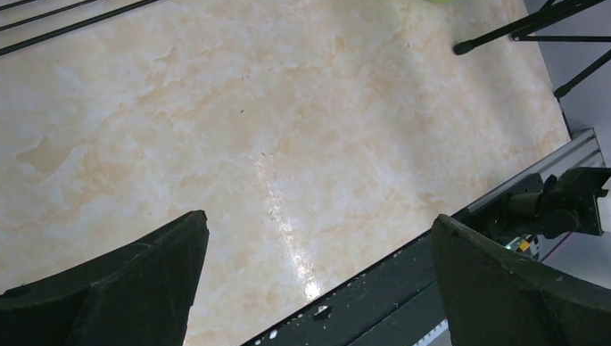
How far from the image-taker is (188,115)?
0.403 metres

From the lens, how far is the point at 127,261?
95mm

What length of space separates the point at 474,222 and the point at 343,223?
22.1cm

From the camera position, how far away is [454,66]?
58.8 centimetres

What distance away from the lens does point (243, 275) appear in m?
0.409

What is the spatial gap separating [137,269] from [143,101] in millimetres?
328

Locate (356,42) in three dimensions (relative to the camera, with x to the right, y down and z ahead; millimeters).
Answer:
(68, -173, 509)

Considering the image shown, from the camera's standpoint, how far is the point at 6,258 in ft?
1.062

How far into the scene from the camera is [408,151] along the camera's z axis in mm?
528

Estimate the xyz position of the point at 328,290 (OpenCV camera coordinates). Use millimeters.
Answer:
(27, 137, 450)

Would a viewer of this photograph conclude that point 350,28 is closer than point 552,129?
Yes

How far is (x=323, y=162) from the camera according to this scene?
0.467 meters

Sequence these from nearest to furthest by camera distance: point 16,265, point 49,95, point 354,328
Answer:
point 16,265 < point 49,95 < point 354,328

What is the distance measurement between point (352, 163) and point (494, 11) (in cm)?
40.8

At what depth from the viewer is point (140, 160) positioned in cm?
37.8

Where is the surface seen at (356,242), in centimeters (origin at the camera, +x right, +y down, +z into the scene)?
(6.3, 8.5, 47.4)

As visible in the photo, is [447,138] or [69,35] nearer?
[69,35]

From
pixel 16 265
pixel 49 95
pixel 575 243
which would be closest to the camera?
pixel 16 265

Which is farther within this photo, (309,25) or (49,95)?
(309,25)

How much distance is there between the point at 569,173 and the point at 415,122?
0.707ft

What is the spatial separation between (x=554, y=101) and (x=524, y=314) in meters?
0.761

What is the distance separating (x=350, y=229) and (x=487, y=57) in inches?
15.32

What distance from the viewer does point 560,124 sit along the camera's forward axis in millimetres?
697
